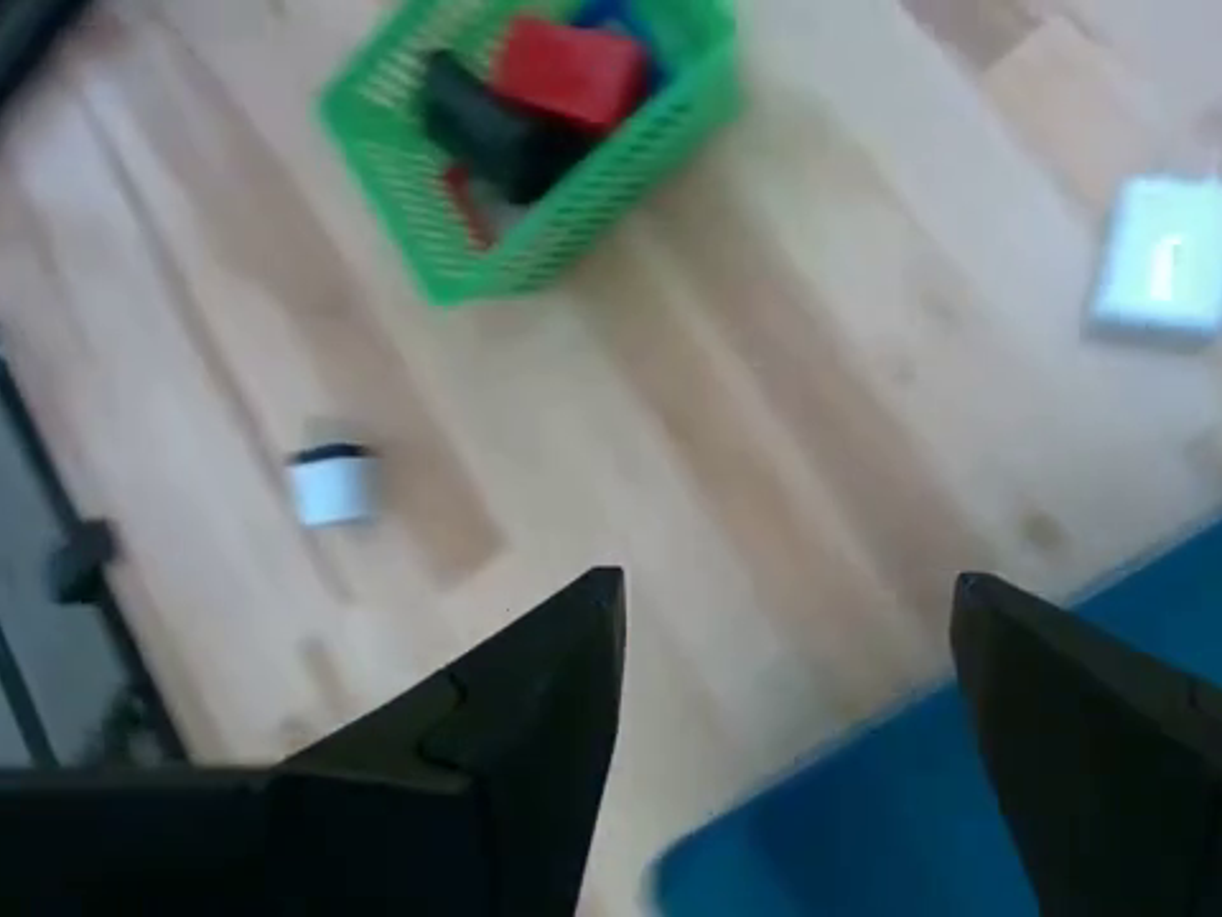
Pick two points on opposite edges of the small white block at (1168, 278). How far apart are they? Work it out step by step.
Real size ≈ 4.8 cm
Edge pixels: (1157, 334), (1190, 180)
Size in the image = √((1190 − 1157)² + (334 − 180)²) = 157 px
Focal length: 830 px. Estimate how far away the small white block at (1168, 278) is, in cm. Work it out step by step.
Depth = focal length × real size ÷ size in the image = 830 × 4.8 ÷ 157 = 25.4 cm
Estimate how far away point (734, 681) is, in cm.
32.9
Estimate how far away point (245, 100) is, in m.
0.422
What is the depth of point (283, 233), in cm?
41.3
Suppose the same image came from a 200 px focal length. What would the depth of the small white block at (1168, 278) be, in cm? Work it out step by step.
Depth = focal length × real size ÷ size in the image = 200 × 4.8 ÷ 157 = 6.1 cm
